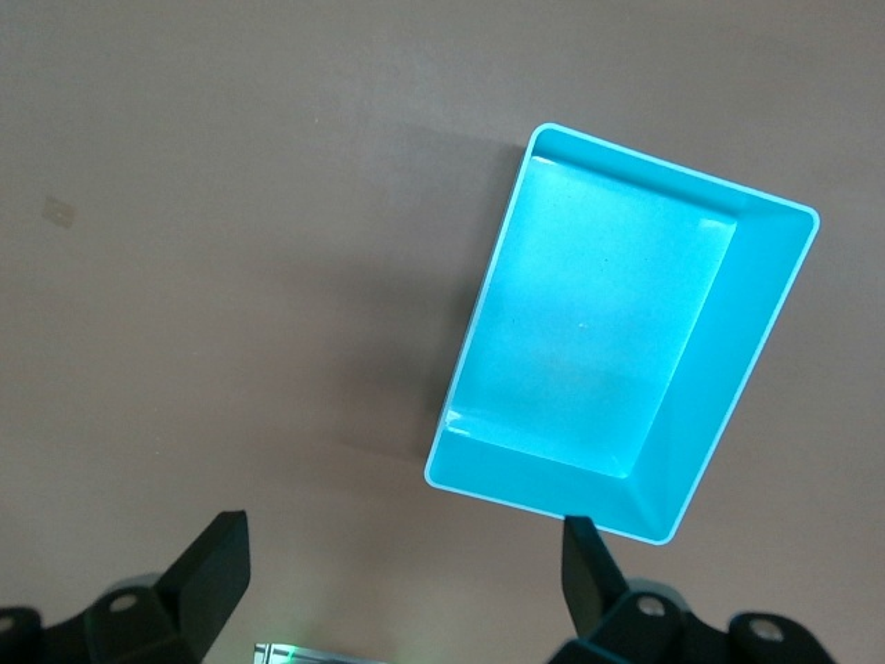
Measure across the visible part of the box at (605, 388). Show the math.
Actual size ≈ 33.3 cm
Endpoints: (564, 516), (679, 166)
Apparent size = √((679 − 564)² + (516 − 166)²) = 368 px
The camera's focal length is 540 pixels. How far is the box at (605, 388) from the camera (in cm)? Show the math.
Distance from the camera = focal length × actual size ÷ apparent size = 540 × 33.3 ÷ 368 = 48.9 cm
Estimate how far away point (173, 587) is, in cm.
11.3
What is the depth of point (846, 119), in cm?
49.5
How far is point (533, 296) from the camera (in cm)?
53.9
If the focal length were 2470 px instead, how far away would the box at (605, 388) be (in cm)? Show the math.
Distance from the camera = focal length × actual size ÷ apparent size = 2470 × 33.3 ÷ 368 = 223.5 cm
